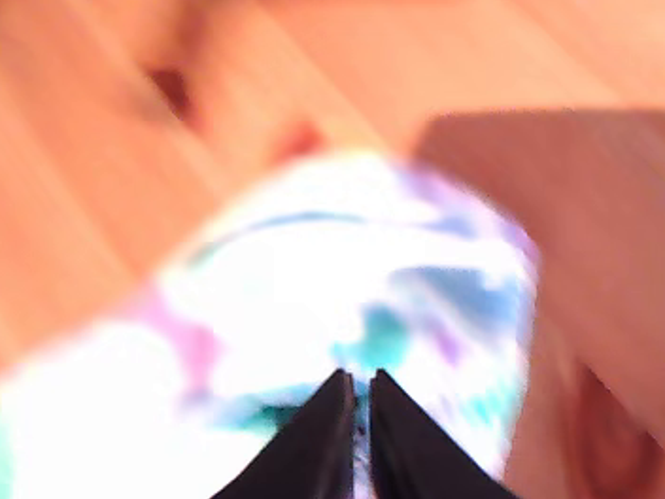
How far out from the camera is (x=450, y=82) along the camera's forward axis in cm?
27.0

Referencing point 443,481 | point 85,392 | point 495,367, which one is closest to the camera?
point 443,481

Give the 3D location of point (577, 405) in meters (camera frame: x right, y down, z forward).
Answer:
(0.069, 0.044, 0.243)

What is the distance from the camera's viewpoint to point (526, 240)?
255 mm

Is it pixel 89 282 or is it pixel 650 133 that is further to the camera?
pixel 89 282

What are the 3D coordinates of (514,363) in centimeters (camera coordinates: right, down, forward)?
(4.9, 3.1, 23.4)

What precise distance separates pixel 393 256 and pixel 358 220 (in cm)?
1.5

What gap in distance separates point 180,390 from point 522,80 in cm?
13.8

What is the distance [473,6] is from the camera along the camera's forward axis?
27.2 centimetres

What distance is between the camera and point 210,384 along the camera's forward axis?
0.24m

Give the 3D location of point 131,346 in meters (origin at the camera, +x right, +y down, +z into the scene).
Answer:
(-0.058, 0.028, 0.252)

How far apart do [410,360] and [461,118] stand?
8.2 cm

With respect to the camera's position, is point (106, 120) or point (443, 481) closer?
point (443, 481)

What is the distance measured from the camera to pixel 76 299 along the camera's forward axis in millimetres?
299

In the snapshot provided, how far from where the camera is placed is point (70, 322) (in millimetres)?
298

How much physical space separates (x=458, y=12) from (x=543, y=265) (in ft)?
0.28

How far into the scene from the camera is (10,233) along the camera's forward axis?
1.023 ft

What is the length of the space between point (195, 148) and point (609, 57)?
13.8 centimetres

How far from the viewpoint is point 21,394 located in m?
0.26

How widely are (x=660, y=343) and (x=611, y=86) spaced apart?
3.03 inches

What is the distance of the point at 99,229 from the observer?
0.30 meters

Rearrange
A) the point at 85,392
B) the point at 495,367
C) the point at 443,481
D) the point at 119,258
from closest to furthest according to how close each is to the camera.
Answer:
the point at 443,481 → the point at 495,367 → the point at 85,392 → the point at 119,258
